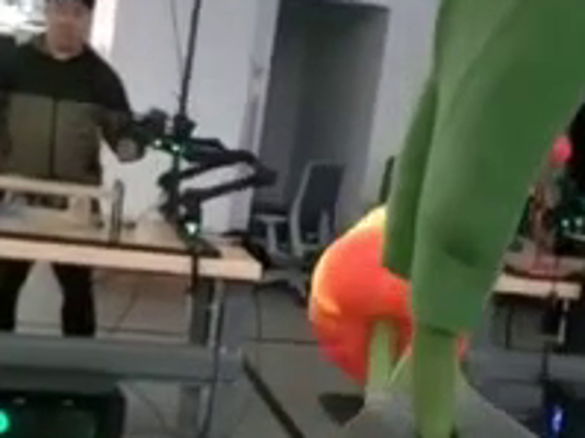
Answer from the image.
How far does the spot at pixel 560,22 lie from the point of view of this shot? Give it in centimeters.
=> Approximately 7.8 cm.
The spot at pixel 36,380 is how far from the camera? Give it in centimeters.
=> About 262.1 cm from the camera.
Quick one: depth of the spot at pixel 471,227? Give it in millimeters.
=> Around 85 mm.
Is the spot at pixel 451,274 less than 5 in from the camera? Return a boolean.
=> true
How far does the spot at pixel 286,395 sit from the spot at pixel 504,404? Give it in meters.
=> About 1.225 m apart.
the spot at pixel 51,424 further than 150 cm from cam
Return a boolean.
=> true
